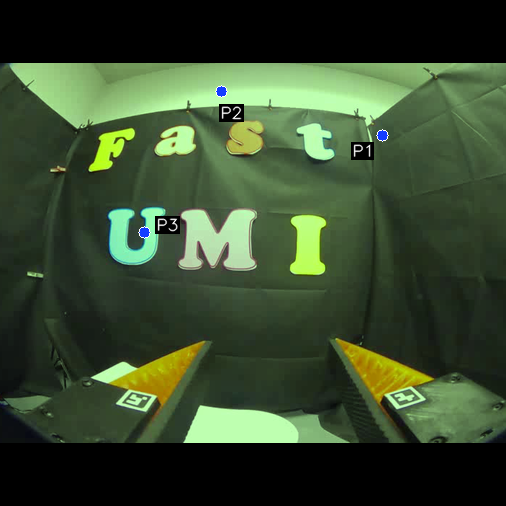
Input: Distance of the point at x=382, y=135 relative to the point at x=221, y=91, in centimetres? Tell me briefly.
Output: Approximately 109.2 cm.
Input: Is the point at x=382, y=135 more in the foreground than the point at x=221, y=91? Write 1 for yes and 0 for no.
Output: 1
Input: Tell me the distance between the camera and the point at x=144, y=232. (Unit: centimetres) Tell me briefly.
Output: It's 106.8 cm away.
